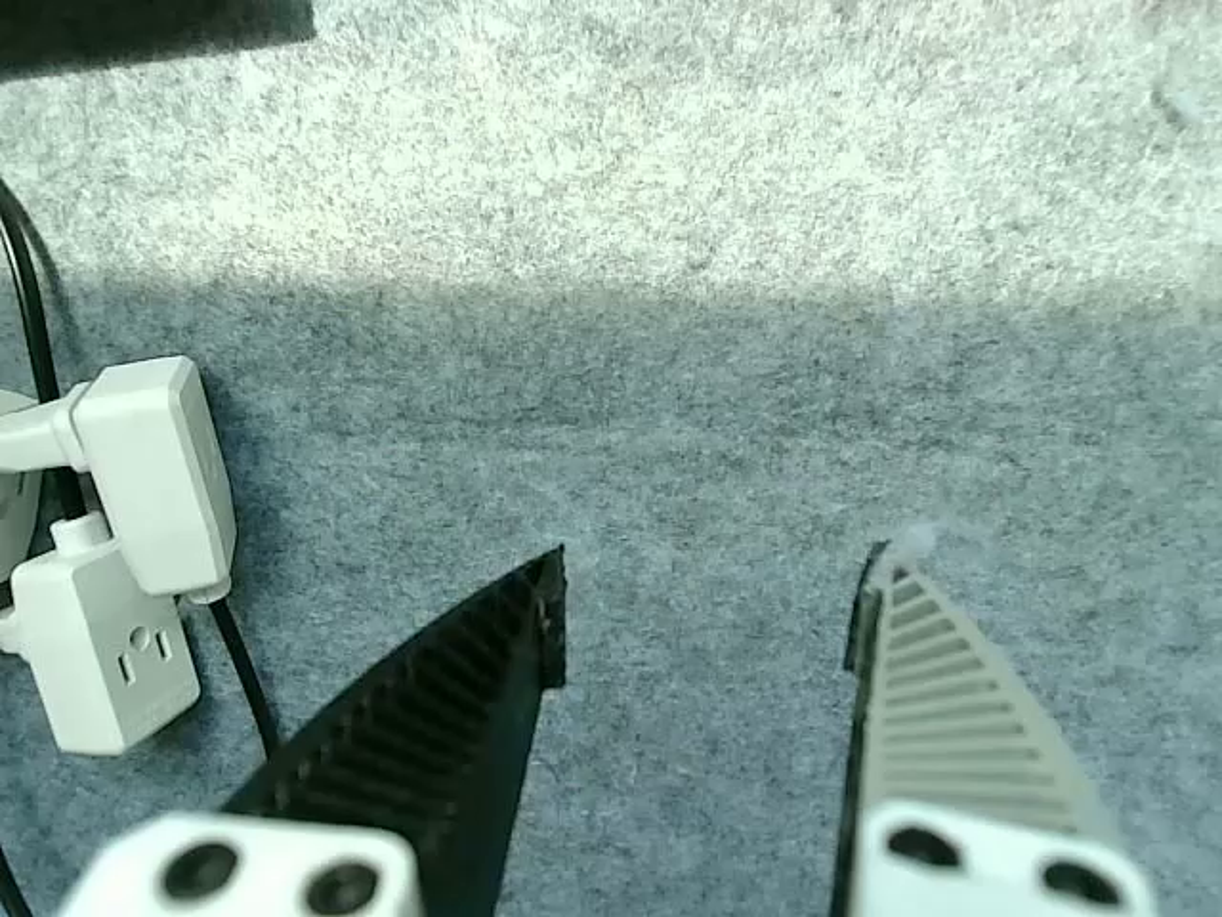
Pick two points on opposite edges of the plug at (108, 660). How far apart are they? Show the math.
Real size ≈ 4.9 cm
Edges: (47, 554), (150, 733)
Apparent size = sqrt((150 - 47)^2 + (733 - 554)^2) = 207 px
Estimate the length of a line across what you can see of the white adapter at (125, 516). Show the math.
Real size ≈ 4.6 cm
Edges: (90, 384), (145, 592)
Apparent size = sqrt((145 - 90)^2 + (592 - 384)^2) = 215 px
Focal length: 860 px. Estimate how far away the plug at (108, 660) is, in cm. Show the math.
Depth = focal length * real size / apparent size = 860 * 4.9 / 207 = 20.4 cm
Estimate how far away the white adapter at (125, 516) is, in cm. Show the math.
Depth = focal length * real size / apparent size = 860 * 4.6 / 215 = 18.4 cm
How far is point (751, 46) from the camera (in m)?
0.176
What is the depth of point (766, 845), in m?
0.226
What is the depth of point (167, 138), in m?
0.190
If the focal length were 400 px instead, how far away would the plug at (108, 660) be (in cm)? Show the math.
Depth = focal length * real size / apparent size = 400 * 4.9 / 207 = 9.5 cm
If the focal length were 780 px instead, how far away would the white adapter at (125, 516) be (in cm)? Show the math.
Depth = focal length * real size / apparent size = 780 * 4.6 / 215 = 16.7 cm
